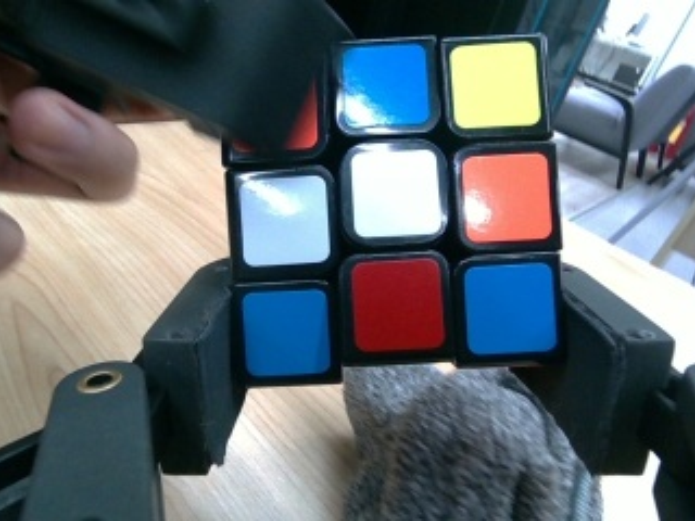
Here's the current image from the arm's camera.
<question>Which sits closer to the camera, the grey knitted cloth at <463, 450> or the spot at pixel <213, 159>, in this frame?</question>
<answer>grey knitted cloth at <463, 450></answer>
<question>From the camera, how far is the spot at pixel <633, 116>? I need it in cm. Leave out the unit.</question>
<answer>282.3</answer>
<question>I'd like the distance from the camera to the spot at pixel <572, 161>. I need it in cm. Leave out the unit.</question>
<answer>321.5</answer>
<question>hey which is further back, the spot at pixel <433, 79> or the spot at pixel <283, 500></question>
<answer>spot at pixel <283, 500></answer>
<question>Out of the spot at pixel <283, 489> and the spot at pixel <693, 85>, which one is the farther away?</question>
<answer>spot at pixel <693, 85></answer>
